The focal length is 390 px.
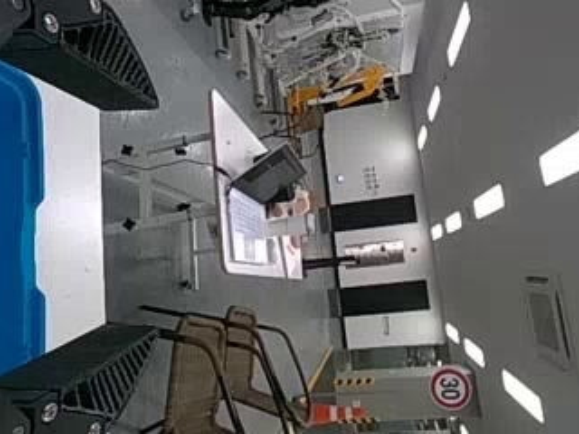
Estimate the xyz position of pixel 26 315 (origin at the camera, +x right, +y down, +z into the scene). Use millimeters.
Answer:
(-230, 86, 348)

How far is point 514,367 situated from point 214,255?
4.304 meters

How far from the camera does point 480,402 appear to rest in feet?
22.966

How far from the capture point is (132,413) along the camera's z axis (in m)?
1.749

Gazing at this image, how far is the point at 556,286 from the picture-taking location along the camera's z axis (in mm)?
3470

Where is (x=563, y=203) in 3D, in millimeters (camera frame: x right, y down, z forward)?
(2314, -115, 3223)

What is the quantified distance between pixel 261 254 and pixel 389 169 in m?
7.578

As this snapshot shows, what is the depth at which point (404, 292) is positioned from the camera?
927.8 cm

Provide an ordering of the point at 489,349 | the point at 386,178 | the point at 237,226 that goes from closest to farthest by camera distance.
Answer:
the point at 237,226, the point at 489,349, the point at 386,178

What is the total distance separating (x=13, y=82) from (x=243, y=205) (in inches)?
39.19

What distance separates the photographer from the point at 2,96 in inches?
14.35

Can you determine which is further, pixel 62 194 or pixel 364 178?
pixel 364 178

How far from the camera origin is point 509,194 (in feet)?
14.485

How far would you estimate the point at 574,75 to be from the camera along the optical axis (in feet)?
9.245

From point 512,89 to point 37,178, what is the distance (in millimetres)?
4548

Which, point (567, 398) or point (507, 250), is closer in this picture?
point (567, 398)

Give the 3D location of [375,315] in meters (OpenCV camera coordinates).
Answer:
(2.078, 2.384, 9.438)

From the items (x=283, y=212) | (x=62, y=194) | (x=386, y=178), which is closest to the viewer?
(x=62, y=194)

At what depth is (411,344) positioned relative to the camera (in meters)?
9.346

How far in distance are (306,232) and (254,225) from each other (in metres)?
0.319

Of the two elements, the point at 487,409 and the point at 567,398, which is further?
the point at 487,409

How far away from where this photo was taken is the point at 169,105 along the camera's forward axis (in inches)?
99.35

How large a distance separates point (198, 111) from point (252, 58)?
1912mm
